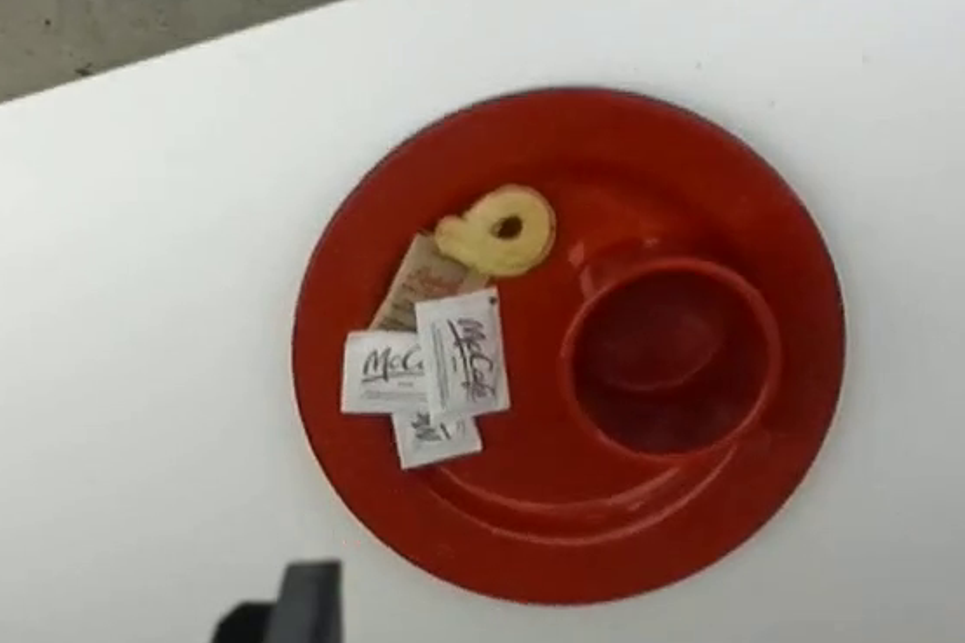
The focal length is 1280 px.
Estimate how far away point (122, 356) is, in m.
0.64
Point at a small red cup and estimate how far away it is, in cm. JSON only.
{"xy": [669, 359], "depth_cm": 61.1}
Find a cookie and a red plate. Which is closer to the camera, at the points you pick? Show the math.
Cookie: at (502, 232), depth ~ 59.4 cm
Red plate: at (549, 560), depth ~ 65.3 cm
Compare the depths: 59.4 < 65.3
Closer to the camera: cookie
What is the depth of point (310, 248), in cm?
61.4
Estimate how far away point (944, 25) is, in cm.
55.5
